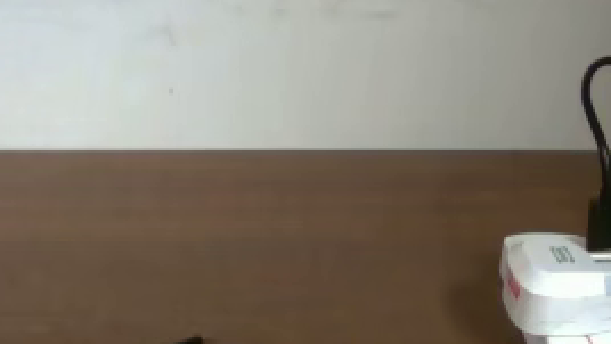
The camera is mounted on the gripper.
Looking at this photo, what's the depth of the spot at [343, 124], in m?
about 0.627m
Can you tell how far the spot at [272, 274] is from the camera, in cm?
about 45.8cm
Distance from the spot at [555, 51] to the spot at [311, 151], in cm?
about 21.6cm
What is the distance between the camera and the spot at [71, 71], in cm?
about 60.8cm
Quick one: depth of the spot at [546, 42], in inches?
about 23.5in
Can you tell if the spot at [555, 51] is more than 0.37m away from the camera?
yes
